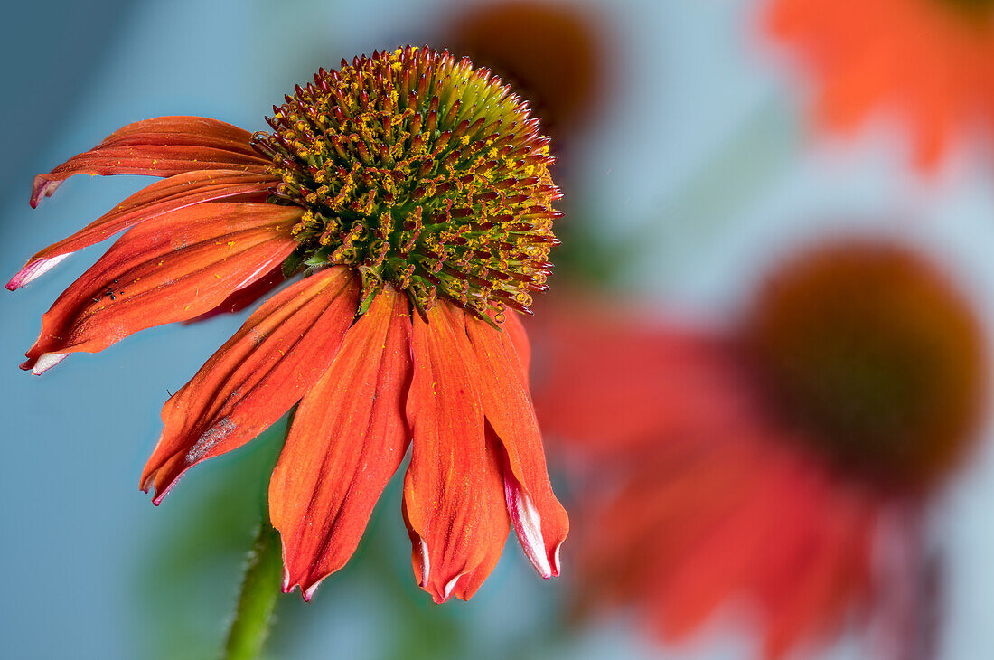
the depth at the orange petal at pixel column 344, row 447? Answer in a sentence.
Seen from the camera, the orange petal at pixel column 344, row 447 lies at a depth of 12.2 centimeters.
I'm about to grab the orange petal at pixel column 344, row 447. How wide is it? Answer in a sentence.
The span of the orange petal at pixel column 344, row 447 from edge to edge is 1.2 centimeters.
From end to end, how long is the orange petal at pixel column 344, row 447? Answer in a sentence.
Lengthwise, the orange petal at pixel column 344, row 447 comes in at around 3.4 centimeters.
